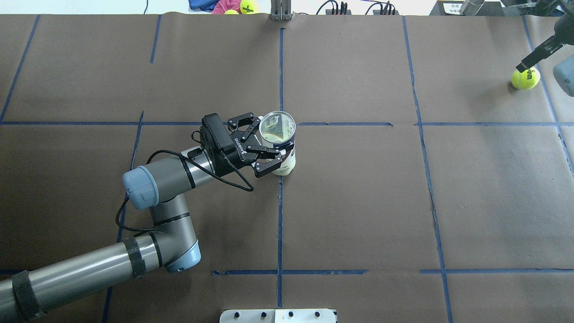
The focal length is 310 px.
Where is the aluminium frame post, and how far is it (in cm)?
(280, 9), 98.8 cm
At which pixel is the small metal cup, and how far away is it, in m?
(468, 7), 1.069 m
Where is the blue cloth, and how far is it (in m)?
(204, 5), 1.174 m
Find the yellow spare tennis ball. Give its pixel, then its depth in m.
(246, 6), 1.121 m
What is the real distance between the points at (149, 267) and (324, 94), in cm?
64.3
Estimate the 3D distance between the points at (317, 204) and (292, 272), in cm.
17.9
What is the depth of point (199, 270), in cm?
75.5
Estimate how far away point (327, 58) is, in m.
0.98
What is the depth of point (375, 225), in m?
0.80
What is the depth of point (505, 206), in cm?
82.0
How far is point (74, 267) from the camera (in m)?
0.55
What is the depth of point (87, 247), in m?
0.77
